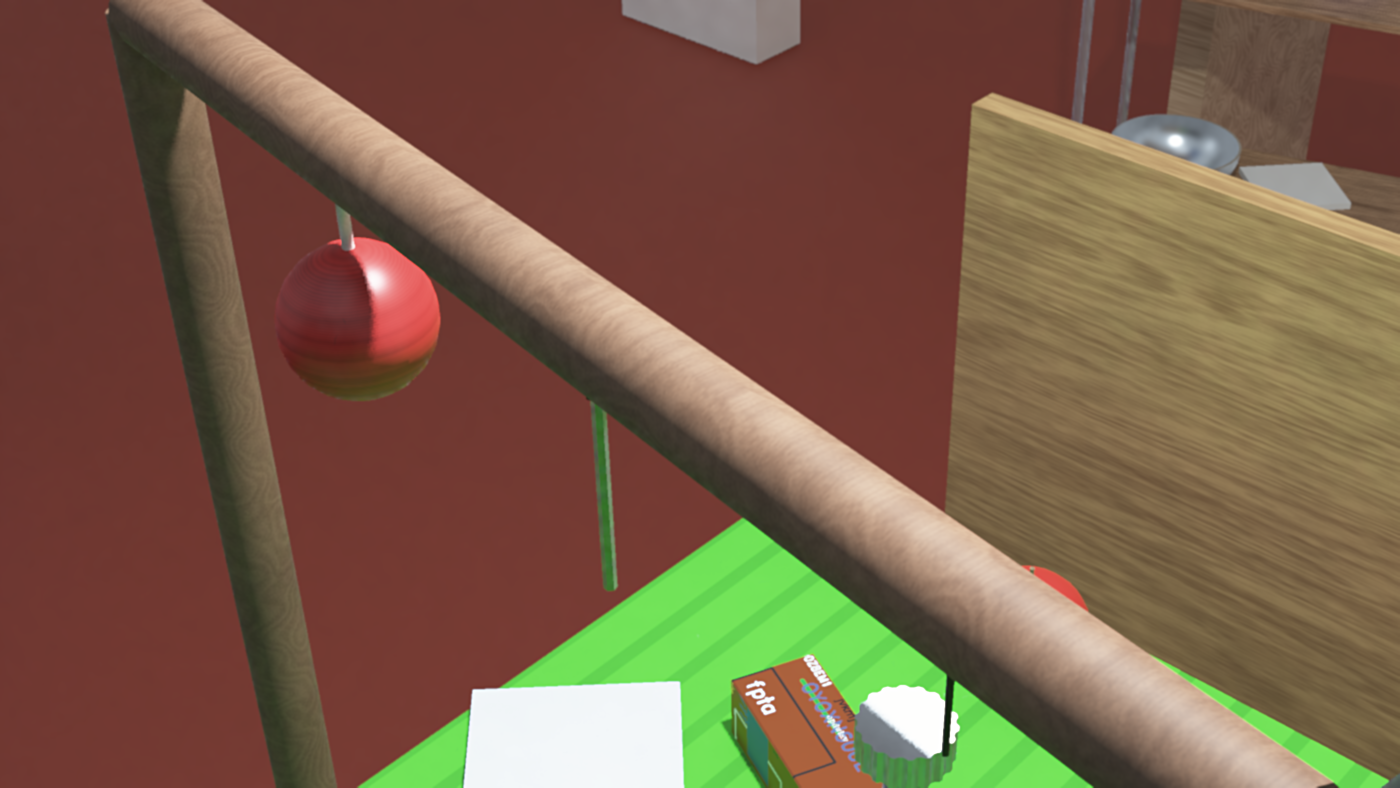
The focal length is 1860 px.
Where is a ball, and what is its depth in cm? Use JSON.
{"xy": [357, 320], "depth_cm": 46.8}
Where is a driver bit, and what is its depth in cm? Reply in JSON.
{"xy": [604, 497], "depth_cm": 41.2}
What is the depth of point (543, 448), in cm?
240.9
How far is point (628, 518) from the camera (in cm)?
228.6
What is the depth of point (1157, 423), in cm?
110.1
